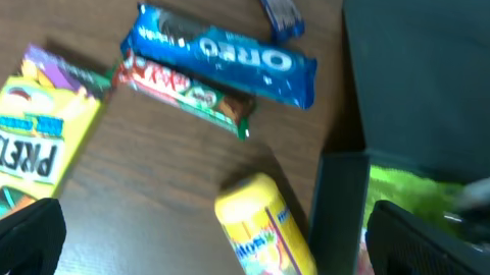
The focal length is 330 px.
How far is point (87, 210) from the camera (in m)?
0.296
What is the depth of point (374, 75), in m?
0.297
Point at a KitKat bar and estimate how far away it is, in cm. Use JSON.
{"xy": [225, 109], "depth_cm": 30.5}
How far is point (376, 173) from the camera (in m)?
0.312
